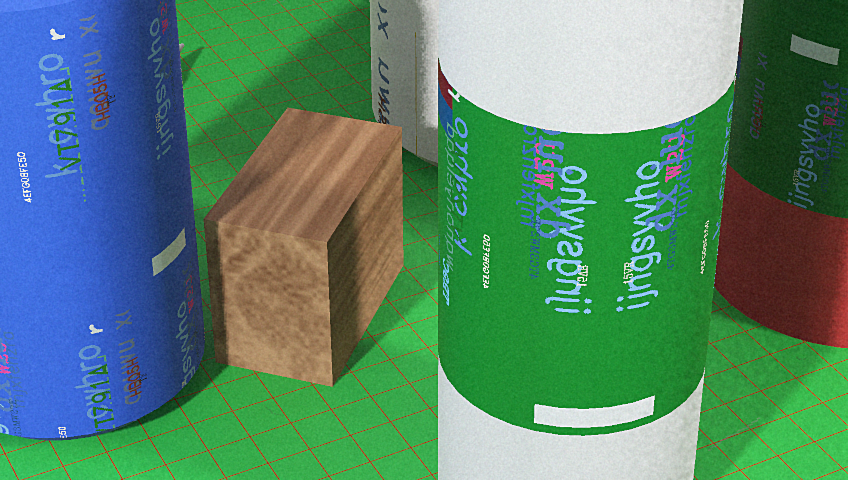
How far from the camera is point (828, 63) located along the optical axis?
444 mm

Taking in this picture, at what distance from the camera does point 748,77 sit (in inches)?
18.32

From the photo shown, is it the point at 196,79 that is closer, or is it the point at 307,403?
the point at 307,403

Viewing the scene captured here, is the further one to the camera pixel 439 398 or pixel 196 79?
pixel 196 79

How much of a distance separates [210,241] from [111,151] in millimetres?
54

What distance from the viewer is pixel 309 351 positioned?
470 mm

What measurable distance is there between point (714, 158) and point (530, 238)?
0.04 m

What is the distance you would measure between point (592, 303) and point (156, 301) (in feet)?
0.38

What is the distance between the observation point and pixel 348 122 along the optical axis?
494mm

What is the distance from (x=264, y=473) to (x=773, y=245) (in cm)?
14.2

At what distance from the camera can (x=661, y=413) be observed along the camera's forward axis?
0.40m

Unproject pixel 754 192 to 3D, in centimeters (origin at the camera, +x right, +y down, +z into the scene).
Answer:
(8.4, -1.2, 47.8)

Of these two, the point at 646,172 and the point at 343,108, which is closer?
the point at 646,172

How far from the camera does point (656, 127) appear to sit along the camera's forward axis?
0.36 meters

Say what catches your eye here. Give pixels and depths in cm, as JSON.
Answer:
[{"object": "block", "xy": [306, 245], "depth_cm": 45.1}]

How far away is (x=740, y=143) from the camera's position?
0.48m

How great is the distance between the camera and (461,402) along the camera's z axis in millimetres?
410

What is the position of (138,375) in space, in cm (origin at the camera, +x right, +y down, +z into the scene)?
(-6.8, 3.2, 44.9)
